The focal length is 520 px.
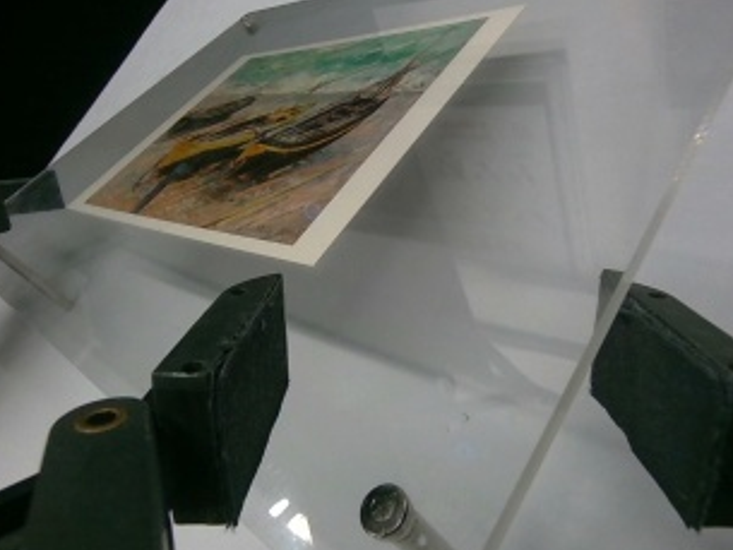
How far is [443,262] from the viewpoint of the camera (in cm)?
17.7

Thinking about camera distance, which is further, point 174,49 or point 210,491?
point 174,49

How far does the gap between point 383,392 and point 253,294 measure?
85 millimetres

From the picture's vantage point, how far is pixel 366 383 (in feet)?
0.564

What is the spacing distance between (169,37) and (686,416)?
0.537 m

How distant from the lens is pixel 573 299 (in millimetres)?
144

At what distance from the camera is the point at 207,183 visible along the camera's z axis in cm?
19.9

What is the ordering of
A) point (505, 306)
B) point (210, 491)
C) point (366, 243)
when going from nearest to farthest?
1. point (210, 491)
2. point (505, 306)
3. point (366, 243)

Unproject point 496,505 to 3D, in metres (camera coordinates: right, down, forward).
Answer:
(0.033, 0.058, 0.129)

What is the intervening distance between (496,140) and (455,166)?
0.70 inches

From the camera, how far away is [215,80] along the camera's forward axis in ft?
0.962

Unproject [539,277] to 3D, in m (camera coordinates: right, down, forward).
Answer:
(0.052, 0.001, 0.153)

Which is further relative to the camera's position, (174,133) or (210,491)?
(174,133)

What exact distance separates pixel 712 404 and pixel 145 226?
18.7 centimetres

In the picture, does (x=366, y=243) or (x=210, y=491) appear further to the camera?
(x=366, y=243)

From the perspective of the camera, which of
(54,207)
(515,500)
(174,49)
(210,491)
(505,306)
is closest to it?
(210,491)

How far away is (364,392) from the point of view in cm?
17.1

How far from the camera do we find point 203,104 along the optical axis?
0.272 metres

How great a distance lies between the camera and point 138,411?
6.9 centimetres

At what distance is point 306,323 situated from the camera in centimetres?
20.3

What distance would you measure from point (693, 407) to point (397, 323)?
113 mm

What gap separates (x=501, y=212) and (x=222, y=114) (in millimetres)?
146

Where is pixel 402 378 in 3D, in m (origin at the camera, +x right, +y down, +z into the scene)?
(0.012, 0.033, 0.164)
